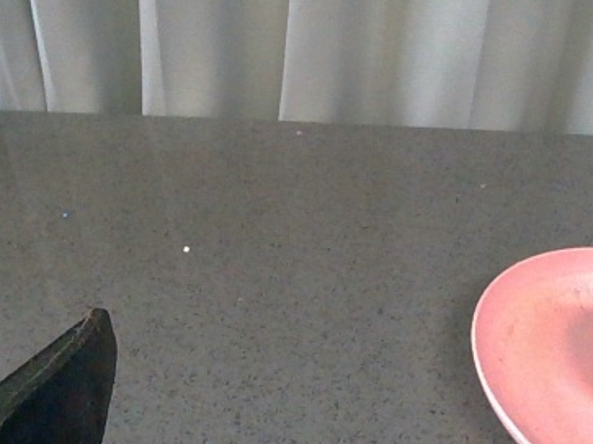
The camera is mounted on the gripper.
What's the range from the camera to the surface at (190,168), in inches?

25.4

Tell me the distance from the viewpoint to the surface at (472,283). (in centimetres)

49.0

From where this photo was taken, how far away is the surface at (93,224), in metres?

0.565

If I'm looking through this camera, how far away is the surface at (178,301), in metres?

0.476

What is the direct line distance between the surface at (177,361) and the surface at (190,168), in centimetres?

26.3

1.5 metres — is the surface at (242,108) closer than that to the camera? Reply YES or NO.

YES

